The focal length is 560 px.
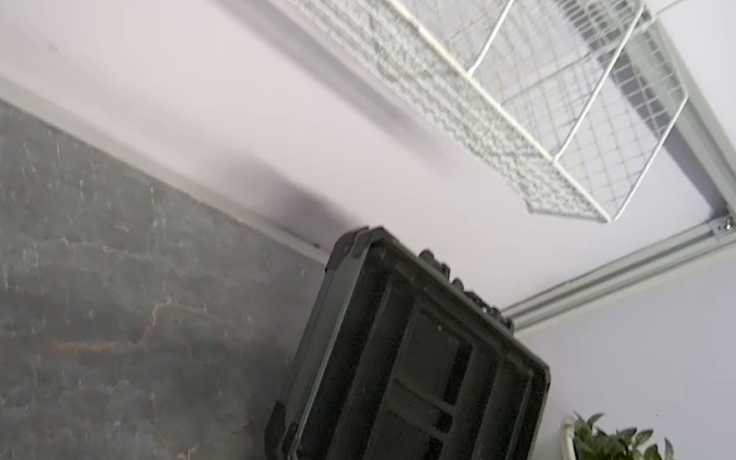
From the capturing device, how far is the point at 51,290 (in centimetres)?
38.7

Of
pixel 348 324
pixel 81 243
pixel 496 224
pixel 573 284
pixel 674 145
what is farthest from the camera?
pixel 573 284

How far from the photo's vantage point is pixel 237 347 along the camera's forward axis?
1.716 ft

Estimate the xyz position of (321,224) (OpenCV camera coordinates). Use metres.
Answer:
(-0.062, -0.006, 0.704)

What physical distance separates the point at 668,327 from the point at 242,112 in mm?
626

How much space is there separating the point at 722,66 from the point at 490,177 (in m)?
0.220

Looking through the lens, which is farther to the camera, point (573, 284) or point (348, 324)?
point (573, 284)

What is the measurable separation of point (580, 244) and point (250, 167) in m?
0.481

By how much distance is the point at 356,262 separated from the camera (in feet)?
1.637

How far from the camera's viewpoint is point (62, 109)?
0.475 m

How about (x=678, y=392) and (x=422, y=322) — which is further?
(x=678, y=392)

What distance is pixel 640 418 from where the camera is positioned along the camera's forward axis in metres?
0.826

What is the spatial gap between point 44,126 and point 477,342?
48.2 cm

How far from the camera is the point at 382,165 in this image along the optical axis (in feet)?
2.138

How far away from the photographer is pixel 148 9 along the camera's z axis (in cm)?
43.8

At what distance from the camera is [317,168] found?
0.631 m

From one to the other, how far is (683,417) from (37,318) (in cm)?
77.4

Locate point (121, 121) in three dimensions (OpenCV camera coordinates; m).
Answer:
(-0.238, -0.099, 0.509)

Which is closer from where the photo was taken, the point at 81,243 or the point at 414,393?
the point at 81,243

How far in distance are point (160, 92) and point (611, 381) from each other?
2.292 feet

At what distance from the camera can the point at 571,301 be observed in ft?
2.949

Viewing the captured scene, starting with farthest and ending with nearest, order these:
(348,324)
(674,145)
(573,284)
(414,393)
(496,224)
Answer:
(573,284) → (496,224) → (674,145) → (414,393) → (348,324)

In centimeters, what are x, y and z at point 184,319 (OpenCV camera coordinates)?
(-16.7, 7.6, 48.4)
